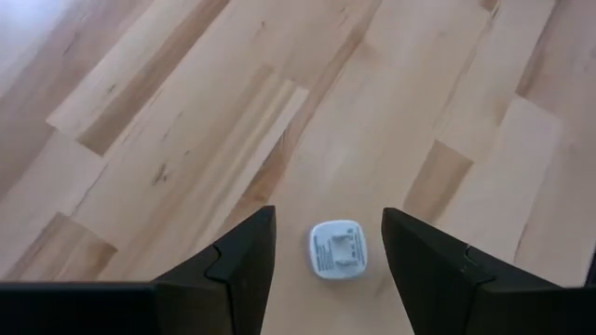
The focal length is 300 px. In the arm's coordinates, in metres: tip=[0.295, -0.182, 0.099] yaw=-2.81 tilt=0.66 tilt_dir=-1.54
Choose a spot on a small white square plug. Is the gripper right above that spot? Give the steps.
Small white square plug: at (337, 250)
Spot straight below the gripper: (287, 236)
Gap right in the picture: about 0.020 m
Gap up in the picture: about -0.010 m
Picture right, in the arm's axes = (cos(yaw), sin(yaw)) = (cos(-2.81), sin(-2.81)) = (-0.946, -0.326)
Picture up, in the arm's axes = (-sin(yaw), cos(yaw)) = (0.326, -0.946)
Move = gap right * picture right + gap up * picture up = 0.020 * (-0.946, -0.326) + (-0.010) * (0.326, -0.946) = (-0.022, 0.003) m
Goal = tip + move = (0.295, -0.182) + (-0.022, 0.003) = (0.273, -0.179) m
Distance to move = sqrt((-0.022)^2 + 0.003^2) = 0.022 m
Lined up (within 0.02 m)? 0.022 >= 0.02, so no
